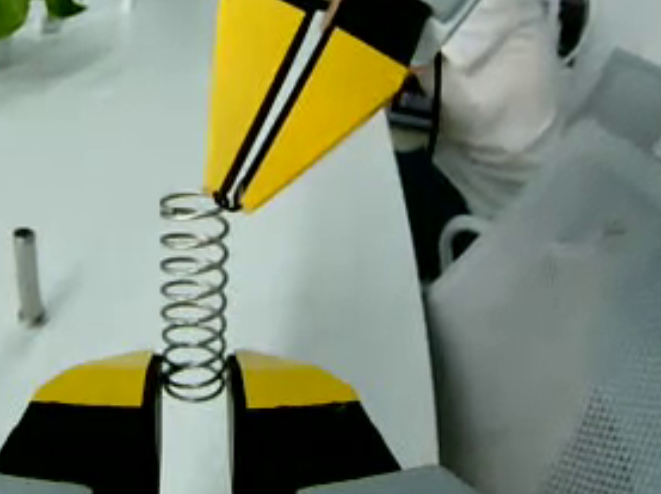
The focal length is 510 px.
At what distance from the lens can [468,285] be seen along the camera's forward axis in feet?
1.060

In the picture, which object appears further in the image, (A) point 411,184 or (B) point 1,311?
(A) point 411,184

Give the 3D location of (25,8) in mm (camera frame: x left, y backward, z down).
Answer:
(348, -459, -272)

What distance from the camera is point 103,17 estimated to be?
952 millimetres

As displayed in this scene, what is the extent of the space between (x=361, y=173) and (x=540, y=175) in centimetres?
23.2

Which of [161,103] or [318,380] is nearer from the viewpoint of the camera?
[318,380]

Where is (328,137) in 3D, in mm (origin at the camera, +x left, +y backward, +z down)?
(0, -119, -26)

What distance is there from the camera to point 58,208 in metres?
0.329

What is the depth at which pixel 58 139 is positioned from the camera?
419mm

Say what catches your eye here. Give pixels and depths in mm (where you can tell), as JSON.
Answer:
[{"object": "spring", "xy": [194, 294]}, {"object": "mesh chair", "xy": [638, 366]}, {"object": "bare pin", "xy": [25, 275], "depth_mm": 218}]

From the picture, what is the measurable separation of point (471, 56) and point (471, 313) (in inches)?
25.57

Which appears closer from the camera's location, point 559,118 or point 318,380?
point 318,380

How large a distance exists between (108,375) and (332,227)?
313 mm

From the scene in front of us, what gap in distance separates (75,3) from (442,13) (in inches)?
24.66

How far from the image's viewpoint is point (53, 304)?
253 millimetres

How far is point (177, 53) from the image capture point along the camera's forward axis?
771 millimetres

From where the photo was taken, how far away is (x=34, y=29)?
0.759 meters

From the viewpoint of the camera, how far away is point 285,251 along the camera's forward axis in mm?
359
